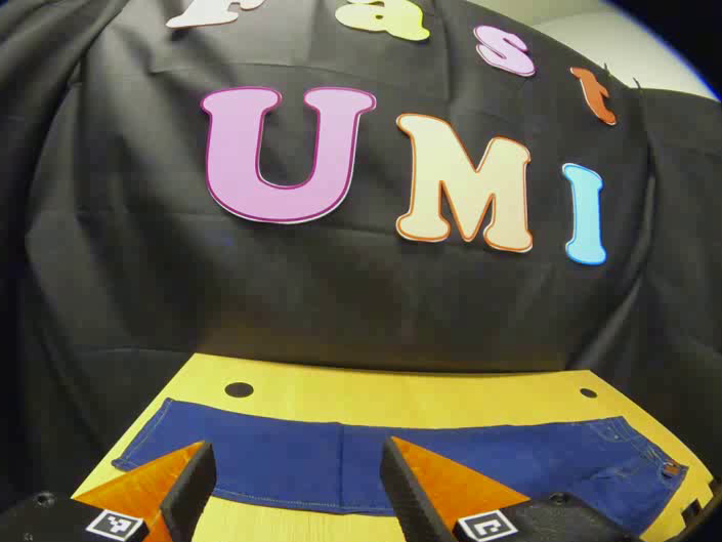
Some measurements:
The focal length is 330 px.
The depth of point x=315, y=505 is 26.0 centimeters.
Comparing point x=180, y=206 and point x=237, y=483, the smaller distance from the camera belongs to point x=237, y=483.
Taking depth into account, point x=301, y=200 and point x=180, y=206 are 22.7 centimeters apart.
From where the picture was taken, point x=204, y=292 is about 56.4 centimeters away.
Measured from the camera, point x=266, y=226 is 56.7 centimeters away.
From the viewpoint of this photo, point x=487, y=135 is 62.5 centimeters away.
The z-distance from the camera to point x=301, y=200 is 56.6 centimeters.
